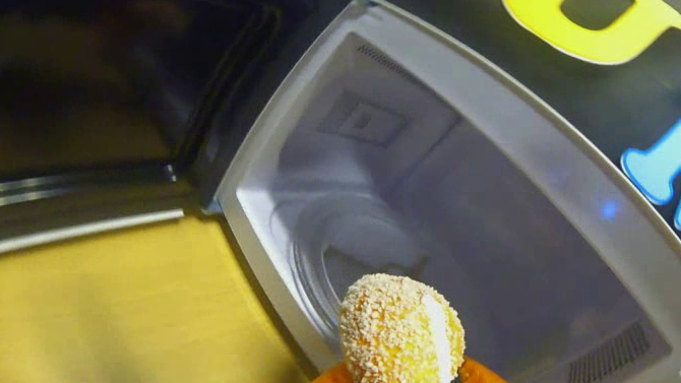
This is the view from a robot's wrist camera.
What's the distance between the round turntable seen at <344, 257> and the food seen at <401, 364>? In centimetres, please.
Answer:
17.2 centimetres
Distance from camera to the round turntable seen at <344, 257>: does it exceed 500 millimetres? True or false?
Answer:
False
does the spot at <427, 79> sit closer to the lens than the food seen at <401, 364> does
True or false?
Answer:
False
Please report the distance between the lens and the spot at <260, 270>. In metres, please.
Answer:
0.236 metres
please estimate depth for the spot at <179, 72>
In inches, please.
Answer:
6.8 inches
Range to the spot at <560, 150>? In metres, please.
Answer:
0.106 metres
